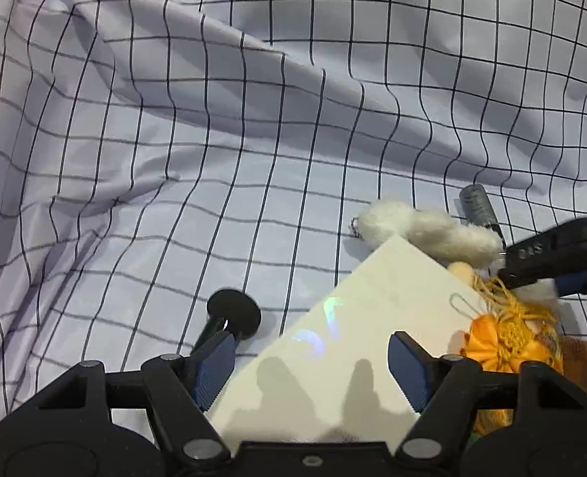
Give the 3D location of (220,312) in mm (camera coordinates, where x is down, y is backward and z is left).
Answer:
(45, -225, 45)

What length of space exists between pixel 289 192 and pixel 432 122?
140 millimetres

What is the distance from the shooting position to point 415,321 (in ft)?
0.637

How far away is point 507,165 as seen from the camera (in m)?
0.324

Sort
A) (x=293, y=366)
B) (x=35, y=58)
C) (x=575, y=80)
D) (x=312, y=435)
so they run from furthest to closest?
1. (x=575, y=80)
2. (x=35, y=58)
3. (x=293, y=366)
4. (x=312, y=435)

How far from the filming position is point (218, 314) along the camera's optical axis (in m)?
0.225

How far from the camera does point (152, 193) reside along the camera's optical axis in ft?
0.999

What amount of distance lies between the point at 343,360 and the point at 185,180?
218 millimetres

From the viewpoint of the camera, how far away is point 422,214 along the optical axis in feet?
0.806

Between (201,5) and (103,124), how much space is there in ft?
0.435

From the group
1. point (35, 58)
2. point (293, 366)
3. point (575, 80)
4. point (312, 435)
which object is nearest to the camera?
point (312, 435)

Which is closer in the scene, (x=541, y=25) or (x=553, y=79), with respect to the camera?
(x=541, y=25)

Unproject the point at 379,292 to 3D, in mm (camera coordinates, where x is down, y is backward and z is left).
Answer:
(30, -207, -49)

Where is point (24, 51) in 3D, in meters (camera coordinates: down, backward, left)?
(-0.150, -0.210, 0.216)

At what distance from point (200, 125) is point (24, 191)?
0.168 m

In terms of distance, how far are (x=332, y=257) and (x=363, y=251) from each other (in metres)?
0.027

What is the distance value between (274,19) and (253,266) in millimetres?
197

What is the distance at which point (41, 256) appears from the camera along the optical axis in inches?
8.88

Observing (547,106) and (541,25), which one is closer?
(541,25)

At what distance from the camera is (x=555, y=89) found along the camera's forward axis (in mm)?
274

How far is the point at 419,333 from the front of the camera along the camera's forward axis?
190 mm

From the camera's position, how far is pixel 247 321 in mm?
225

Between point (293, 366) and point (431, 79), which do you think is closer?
point (293, 366)
